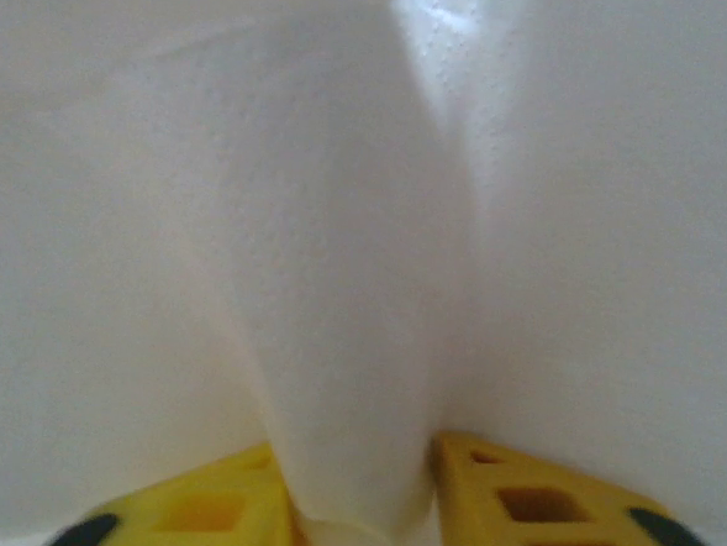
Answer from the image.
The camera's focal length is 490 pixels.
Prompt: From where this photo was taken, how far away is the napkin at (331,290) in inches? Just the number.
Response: 3.0

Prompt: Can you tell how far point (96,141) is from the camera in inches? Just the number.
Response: 3.0

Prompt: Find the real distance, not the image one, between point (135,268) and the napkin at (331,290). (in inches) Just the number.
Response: 1.3

